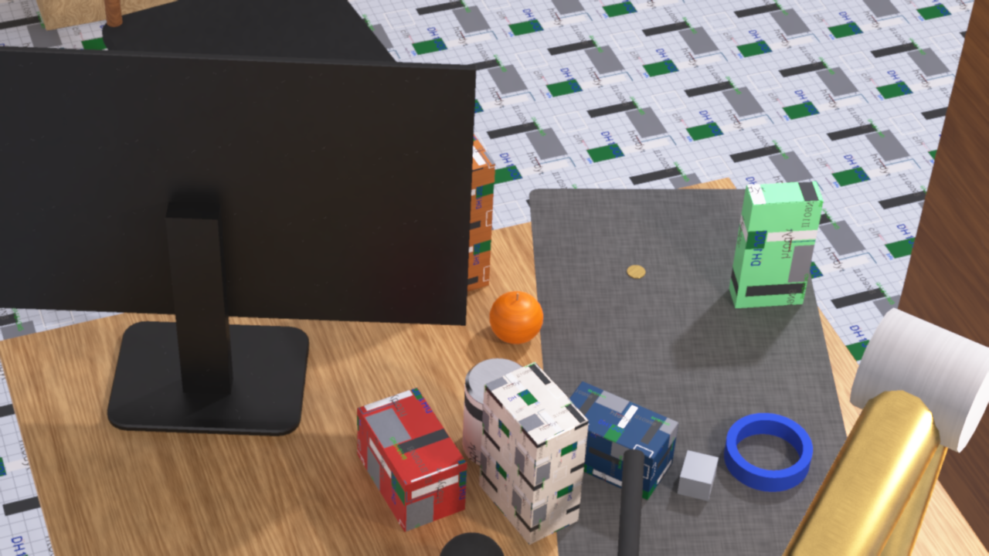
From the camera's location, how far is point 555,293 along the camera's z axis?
8.077ft

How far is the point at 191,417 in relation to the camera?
227.8 cm

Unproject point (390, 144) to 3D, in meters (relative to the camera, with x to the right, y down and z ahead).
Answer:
(-0.108, -0.138, 2.080)

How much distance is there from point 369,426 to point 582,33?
7.711ft

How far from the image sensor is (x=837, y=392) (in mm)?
2358

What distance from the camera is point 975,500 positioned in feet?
9.456

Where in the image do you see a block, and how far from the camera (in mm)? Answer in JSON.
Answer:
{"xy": [698, 475], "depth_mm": 2219}

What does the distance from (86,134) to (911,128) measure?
98.46 inches

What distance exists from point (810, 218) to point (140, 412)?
0.810 meters

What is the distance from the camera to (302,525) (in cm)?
218.4

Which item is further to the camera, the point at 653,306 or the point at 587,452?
the point at 653,306

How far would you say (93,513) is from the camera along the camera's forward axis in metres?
2.185

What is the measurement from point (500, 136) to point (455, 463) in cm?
204.8

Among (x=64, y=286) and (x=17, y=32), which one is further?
(x=17, y=32)

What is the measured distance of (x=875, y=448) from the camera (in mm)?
1654

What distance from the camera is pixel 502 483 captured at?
2.175m

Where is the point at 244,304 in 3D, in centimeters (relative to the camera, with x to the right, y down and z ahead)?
(-27.9, 3.0, 224.3)

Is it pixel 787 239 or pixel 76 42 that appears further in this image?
pixel 76 42
